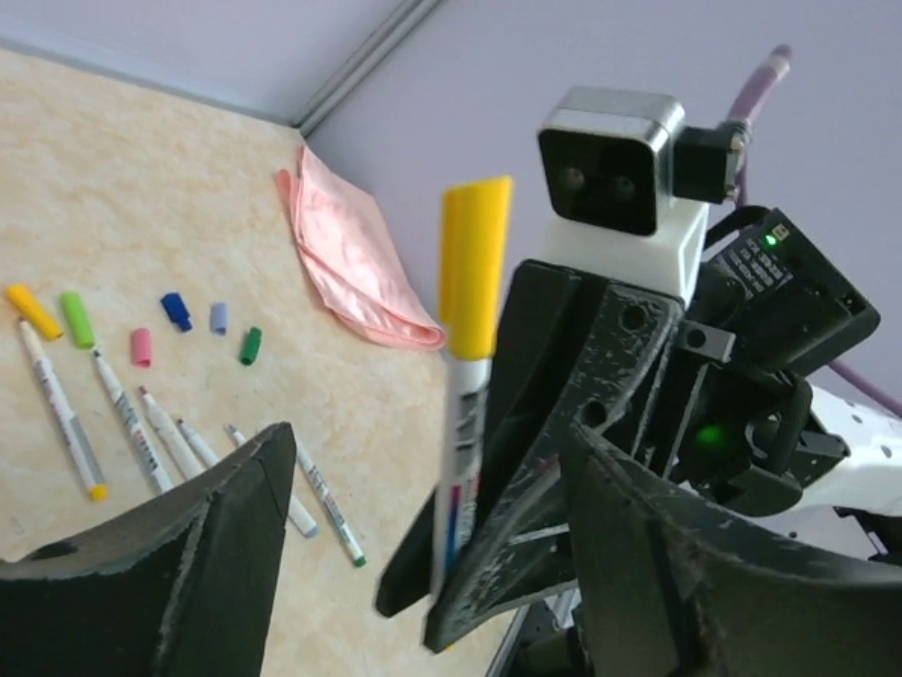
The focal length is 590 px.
Looking at this frame, how far are the fingertips from the green cap located at column 74, row 310?
Options: 109 mm | 200 mm | 365 mm

365 mm

Report the distance the blue cap located at column 171, row 301 lies ahead of the fingertips along the gripper's heading.
Options: 565 mm | 271 mm

271 mm

How far do I shift left or right to line up with the blue cap located at column 171, row 301?
Options: right by 216 mm | left by 216 mm

left by 216 mm

